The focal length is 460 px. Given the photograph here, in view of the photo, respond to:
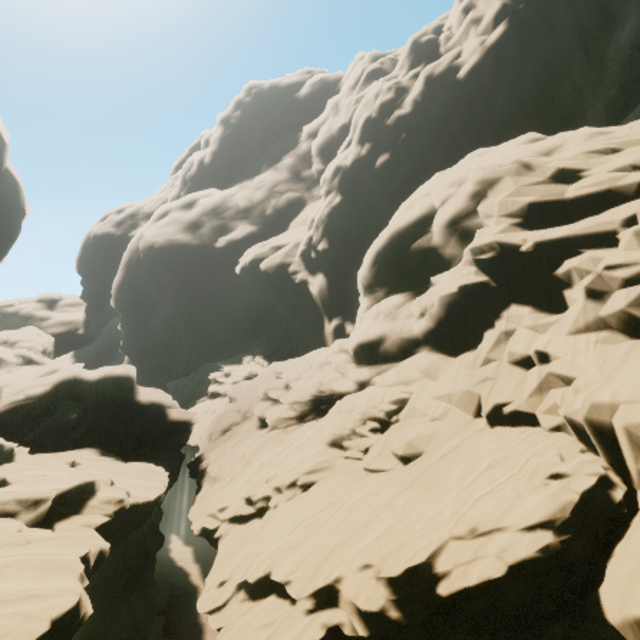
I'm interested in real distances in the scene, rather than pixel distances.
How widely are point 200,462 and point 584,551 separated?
27.8 m

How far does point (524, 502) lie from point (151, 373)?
74400 millimetres

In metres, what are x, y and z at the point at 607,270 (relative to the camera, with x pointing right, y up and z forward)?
(9.01, 1.57, 13.71)

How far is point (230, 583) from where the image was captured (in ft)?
50.2

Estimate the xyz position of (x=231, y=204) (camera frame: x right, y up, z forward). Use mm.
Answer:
(-13855, 18644, 72648)

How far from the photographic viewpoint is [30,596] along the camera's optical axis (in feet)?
33.0

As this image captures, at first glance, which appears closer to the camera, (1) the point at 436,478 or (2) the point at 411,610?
(2) the point at 411,610

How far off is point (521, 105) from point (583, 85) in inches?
280

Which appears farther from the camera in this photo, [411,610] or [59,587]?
[59,587]

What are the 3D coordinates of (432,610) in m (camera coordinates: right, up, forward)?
(2.34, -5.86, 9.85)

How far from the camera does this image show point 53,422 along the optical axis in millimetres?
26744

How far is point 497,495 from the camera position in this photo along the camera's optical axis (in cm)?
1070

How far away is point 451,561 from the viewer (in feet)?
32.0

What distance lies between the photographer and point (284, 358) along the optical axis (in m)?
51.0

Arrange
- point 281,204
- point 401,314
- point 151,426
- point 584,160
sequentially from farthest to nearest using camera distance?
point 281,204
point 151,426
point 401,314
point 584,160

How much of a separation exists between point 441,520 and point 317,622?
11.7 feet

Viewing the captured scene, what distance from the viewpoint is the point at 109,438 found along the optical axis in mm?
28038

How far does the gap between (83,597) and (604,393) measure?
1276 cm

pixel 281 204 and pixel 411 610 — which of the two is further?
pixel 281 204

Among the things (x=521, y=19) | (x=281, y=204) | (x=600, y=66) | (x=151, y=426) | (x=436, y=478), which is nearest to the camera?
(x=436, y=478)

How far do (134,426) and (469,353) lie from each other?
67.4 ft

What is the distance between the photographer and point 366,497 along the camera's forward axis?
15178 mm

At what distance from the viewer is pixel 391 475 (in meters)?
16.5
